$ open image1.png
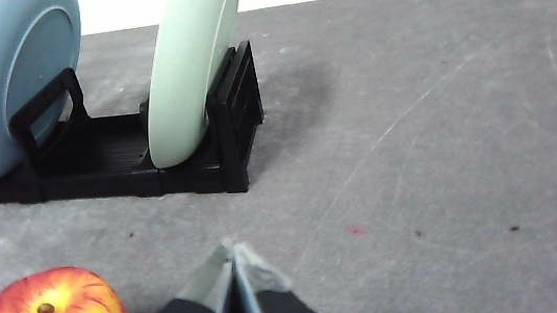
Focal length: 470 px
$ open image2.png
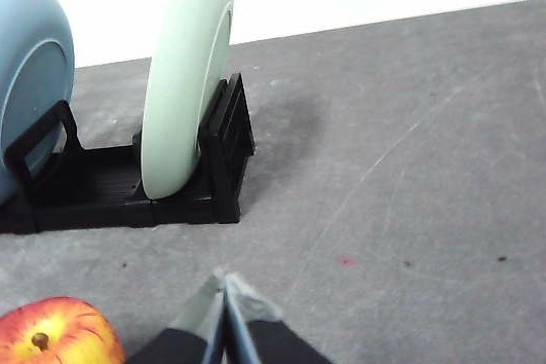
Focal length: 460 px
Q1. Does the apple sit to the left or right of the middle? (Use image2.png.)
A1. Left.

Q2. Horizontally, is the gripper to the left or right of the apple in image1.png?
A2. Right.

